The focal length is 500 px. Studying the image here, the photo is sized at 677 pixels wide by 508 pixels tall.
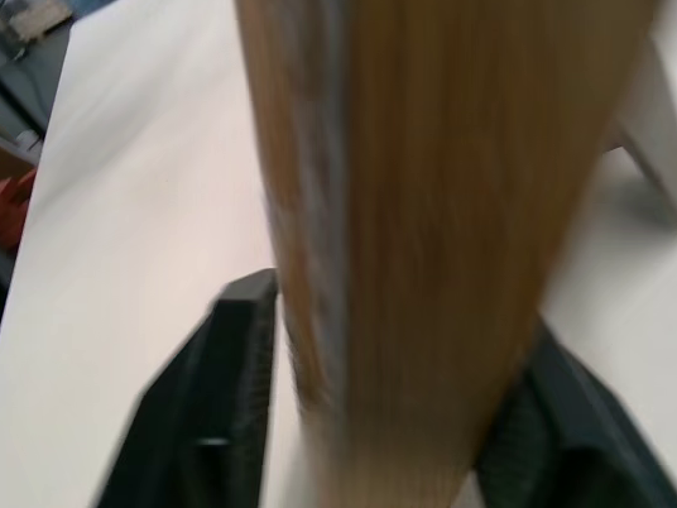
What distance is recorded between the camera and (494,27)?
4.2 cm

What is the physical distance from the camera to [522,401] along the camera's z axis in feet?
0.199

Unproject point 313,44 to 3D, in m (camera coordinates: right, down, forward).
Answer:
(-0.002, -0.019, 0.046)

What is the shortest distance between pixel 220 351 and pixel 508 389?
0.037m

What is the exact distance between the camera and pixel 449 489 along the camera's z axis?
7.8 centimetres

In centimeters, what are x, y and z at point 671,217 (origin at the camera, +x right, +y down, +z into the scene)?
(9.1, -1.0, 13.7)

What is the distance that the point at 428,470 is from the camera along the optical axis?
0.240 ft

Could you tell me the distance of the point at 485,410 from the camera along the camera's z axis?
0.064 meters

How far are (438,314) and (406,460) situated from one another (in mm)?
28

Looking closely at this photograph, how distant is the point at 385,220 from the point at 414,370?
0.73 inches

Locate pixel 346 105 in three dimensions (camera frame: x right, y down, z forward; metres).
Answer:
(0.001, -0.014, 0.047)

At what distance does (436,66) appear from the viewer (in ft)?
0.145

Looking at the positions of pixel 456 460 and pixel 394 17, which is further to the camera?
pixel 456 460

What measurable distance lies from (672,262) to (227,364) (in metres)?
0.122

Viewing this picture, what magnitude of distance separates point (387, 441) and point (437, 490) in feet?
0.060

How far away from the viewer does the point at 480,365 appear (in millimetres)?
59

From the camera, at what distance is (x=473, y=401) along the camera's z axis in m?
0.062

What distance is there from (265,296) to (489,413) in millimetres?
35

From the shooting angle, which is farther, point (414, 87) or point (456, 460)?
point (456, 460)

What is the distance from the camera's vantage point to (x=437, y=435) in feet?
0.218

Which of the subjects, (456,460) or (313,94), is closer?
(313,94)
